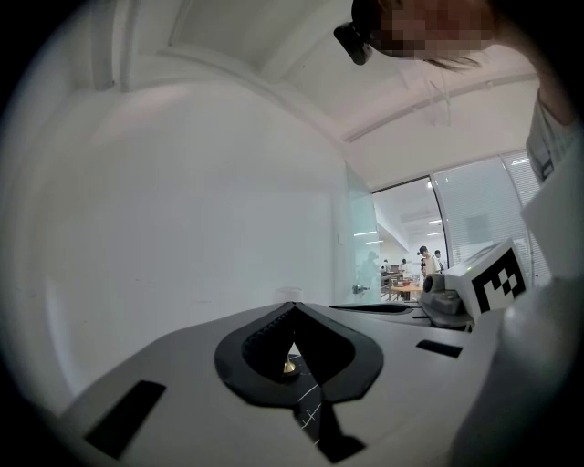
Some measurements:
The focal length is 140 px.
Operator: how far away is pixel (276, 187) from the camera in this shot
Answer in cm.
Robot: Roughly 83.2 centimetres
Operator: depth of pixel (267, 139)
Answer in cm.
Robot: Roughly 84.6 centimetres
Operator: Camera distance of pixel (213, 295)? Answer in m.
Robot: Roughly 0.520 metres
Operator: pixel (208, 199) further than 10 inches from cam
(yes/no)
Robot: Yes
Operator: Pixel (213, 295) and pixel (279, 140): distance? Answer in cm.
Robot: Roughly 108.6 centimetres
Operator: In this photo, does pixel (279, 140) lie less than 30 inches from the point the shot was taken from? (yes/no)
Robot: No
